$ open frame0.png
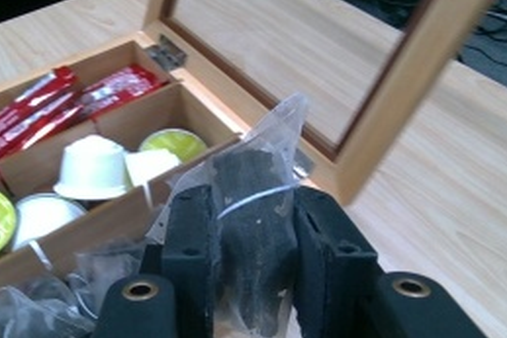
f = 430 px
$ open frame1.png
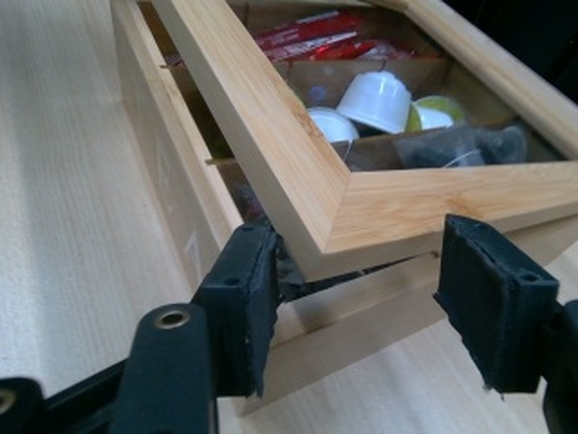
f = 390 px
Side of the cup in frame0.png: left.
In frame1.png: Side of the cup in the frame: right.
